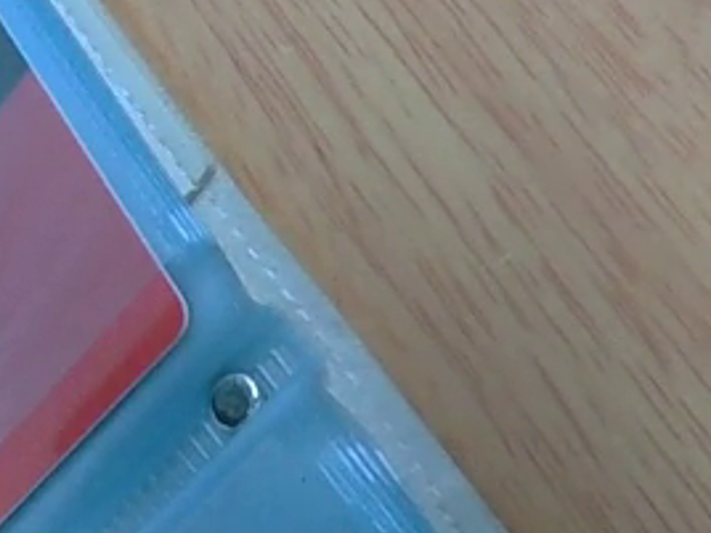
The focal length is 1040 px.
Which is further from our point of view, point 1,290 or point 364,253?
point 1,290

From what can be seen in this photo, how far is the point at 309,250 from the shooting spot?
4.53 inches

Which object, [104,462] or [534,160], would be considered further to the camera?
[104,462]

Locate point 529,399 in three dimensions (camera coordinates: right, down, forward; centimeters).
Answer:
(1.7, 1.3, 10.2)

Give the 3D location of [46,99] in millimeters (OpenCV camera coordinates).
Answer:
(-37, -20, 133)

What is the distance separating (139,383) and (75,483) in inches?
0.62

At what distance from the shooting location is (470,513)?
10.4cm

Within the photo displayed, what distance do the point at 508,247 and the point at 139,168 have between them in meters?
0.047

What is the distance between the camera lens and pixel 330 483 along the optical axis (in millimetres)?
111

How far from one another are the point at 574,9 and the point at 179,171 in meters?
0.049

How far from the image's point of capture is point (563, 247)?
10.1 cm

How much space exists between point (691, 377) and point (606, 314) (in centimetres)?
1.0

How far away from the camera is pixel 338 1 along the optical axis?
0.375 ft

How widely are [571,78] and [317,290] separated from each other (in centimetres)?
3.5

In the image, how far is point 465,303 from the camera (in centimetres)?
10.6

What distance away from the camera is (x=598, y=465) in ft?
0.322

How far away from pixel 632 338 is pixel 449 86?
3.2cm

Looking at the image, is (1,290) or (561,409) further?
(1,290)

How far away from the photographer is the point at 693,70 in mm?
95

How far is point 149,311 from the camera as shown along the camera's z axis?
0.402 ft

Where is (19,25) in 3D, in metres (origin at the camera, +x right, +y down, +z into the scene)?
(-0.041, -0.029, 0.136)
